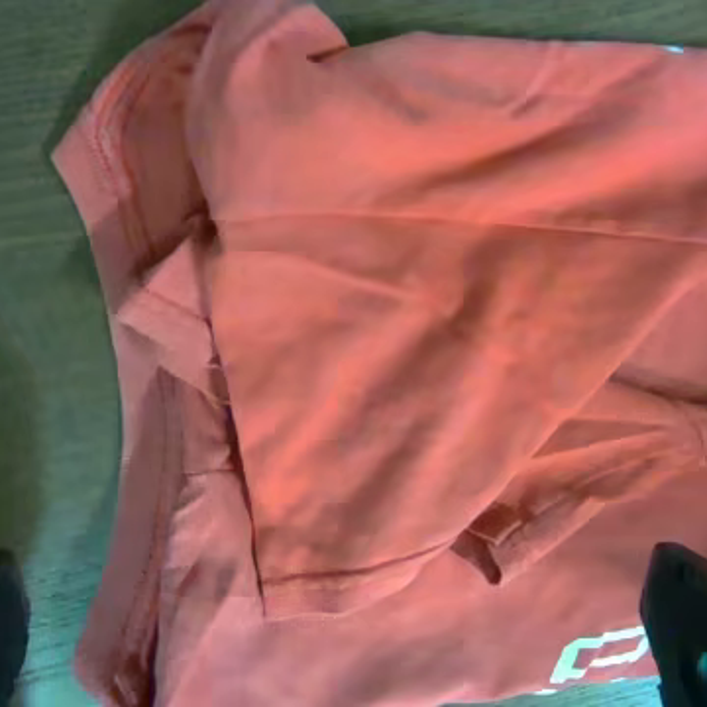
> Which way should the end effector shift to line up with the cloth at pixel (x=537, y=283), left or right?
I'd say right.
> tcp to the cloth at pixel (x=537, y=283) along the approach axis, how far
About 0.155 meters.
